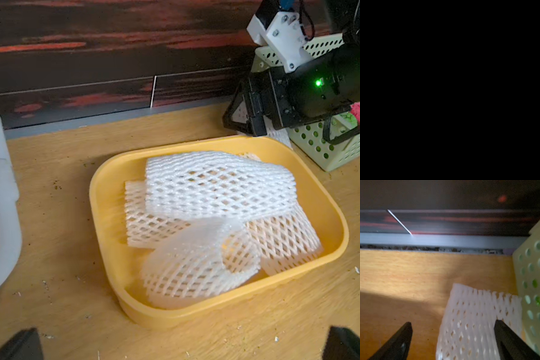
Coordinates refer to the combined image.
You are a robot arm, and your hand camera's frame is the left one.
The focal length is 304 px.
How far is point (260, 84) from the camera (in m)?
0.331
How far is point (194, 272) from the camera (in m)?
0.244
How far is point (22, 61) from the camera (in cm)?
34.8
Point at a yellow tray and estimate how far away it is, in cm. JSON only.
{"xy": [338, 225], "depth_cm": 30.8}
